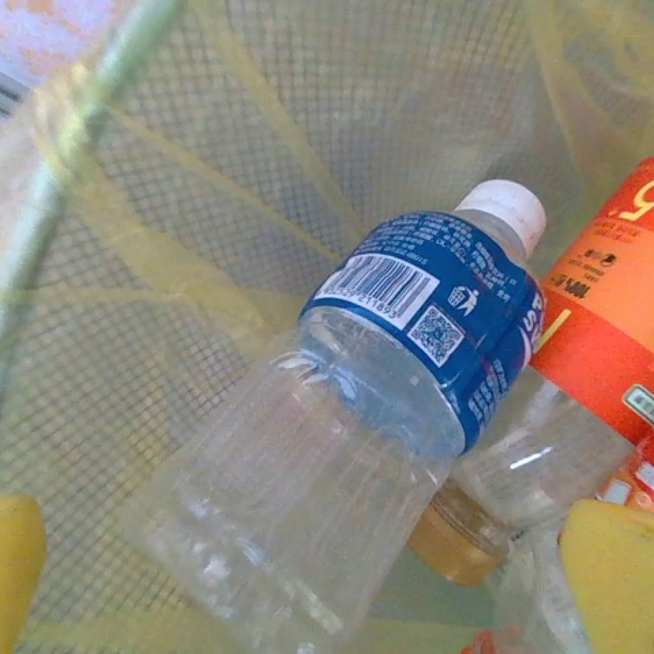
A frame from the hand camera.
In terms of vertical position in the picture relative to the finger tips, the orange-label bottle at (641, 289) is further up.
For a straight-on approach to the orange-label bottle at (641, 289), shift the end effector 96 mm to the right and 15 mm up.
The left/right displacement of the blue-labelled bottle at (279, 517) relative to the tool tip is 5 mm to the left.
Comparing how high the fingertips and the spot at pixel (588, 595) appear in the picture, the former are higher.
